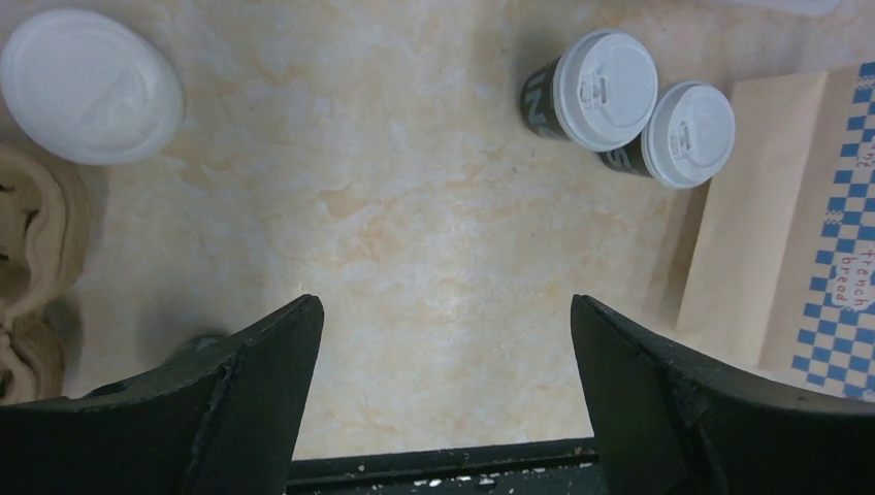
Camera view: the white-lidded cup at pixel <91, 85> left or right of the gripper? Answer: Left
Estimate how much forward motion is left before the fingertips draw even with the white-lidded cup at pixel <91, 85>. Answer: About 17.7 cm
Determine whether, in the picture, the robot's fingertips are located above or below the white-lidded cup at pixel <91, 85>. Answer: Below
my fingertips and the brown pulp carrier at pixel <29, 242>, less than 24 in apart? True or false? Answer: True
